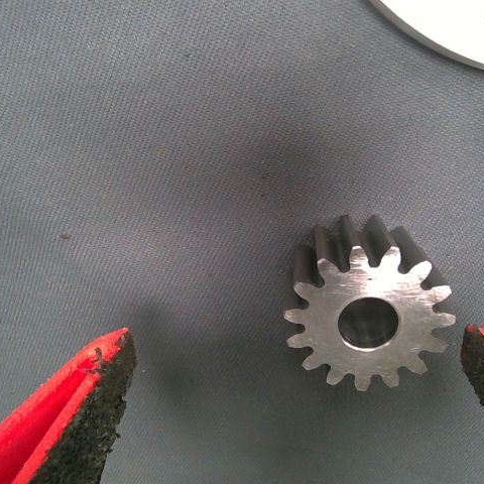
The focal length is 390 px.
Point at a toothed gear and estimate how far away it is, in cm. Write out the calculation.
Position in the image: (355, 272)
Opposite edges: (292, 287), (453, 321)
Span in pixels = sqrt((453 - 292)**2 + (321 - 287)**2) = 165 px
True span ~ 3.8 cm
Distance from the camera = focal length * true span / span in pixels = 390 * 3.8 / 165 = 9.0 cm
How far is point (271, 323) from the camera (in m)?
0.124
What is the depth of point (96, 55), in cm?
10.0
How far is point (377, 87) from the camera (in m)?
0.097
